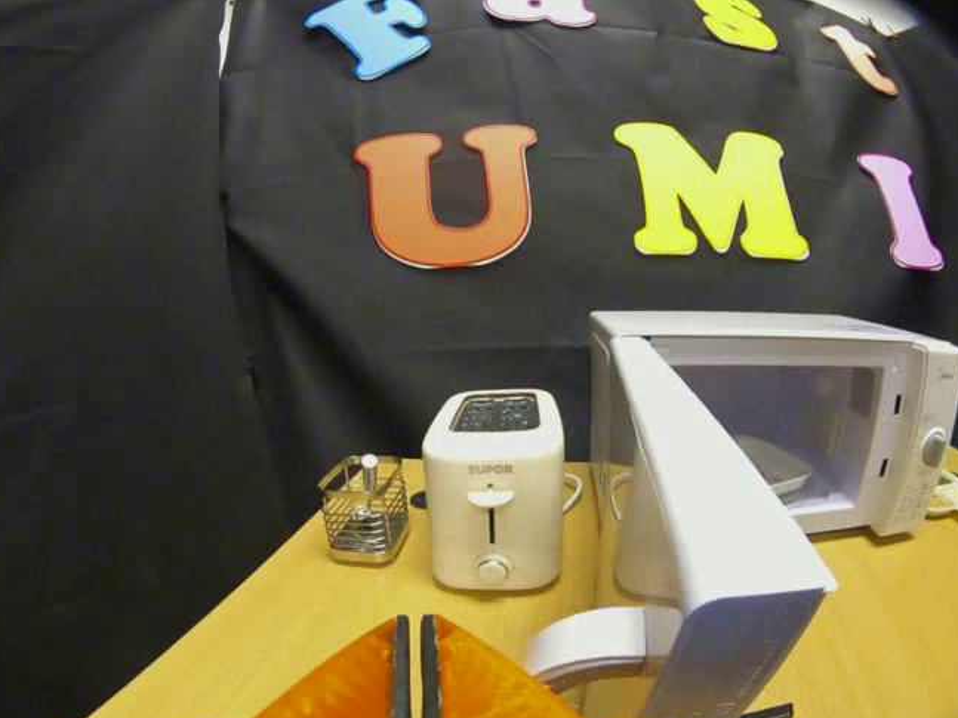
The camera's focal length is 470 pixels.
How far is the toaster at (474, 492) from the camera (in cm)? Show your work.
Physical span: about 11.7 cm
Endpoints: (425, 495), (566, 489)
Span in pixels = sqrt((566 - 425)^2 + (495 - 489)^2) = 141 px
Depth = focal length * physical span / span in pixels = 470 * 11.7 / 141 = 39.0 cm
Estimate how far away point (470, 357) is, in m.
0.74
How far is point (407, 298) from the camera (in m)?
0.74
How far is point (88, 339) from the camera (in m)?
0.55
